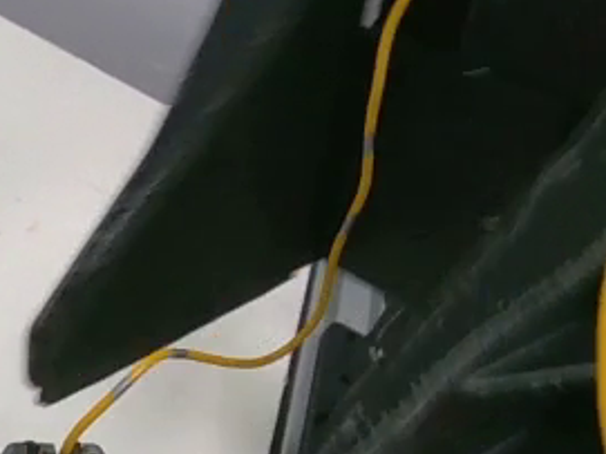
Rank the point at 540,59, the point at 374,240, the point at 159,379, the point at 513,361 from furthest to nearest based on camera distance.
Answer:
the point at 159,379 > the point at 374,240 > the point at 540,59 > the point at 513,361

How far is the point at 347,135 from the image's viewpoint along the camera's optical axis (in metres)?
0.181

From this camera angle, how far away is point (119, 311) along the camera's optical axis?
15.5 centimetres

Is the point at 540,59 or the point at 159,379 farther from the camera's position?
the point at 159,379

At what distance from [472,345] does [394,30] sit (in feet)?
0.201

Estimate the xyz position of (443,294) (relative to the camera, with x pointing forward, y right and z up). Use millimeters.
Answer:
(139, 18, -9)

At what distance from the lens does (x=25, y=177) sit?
0.564 meters

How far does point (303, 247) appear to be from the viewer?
0.186 meters

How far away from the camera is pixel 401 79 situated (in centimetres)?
18.1

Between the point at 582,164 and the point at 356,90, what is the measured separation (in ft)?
0.162

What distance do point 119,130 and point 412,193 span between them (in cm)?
49.0

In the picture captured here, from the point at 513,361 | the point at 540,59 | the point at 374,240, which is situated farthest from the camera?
the point at 374,240

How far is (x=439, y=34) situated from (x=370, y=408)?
0.237 feet

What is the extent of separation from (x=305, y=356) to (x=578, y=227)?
44.5cm

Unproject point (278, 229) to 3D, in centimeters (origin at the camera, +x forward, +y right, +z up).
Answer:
(17.8, -0.5, -0.1)

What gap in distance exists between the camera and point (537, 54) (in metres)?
0.169

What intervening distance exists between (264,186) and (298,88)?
0.017m

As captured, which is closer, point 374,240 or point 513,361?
point 513,361

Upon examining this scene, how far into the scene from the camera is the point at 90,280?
149mm

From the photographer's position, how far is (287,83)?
164mm

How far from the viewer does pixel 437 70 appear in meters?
0.179

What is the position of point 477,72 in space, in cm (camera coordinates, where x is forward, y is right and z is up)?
(17.5, 2.7, 2.5)
